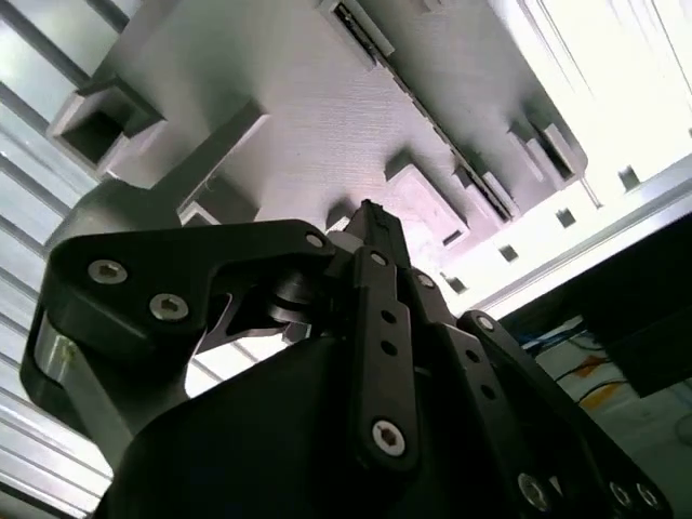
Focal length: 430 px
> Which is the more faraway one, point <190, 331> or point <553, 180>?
point <553, 180>
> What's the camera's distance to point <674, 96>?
0.220 metres
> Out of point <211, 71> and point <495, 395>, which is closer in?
point <495, 395>
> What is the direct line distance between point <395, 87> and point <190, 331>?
0.182 metres
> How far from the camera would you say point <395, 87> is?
0.217 metres
